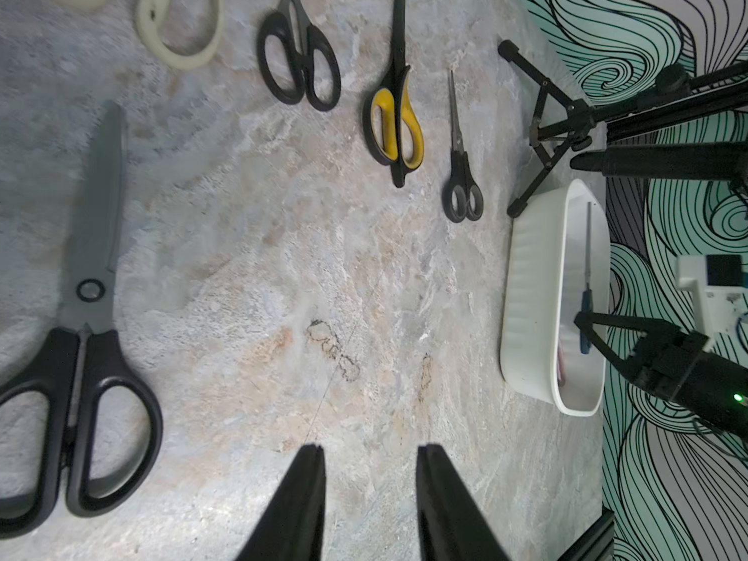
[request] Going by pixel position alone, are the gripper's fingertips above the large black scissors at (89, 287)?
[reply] no
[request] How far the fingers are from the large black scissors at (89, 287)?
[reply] 13.9 cm
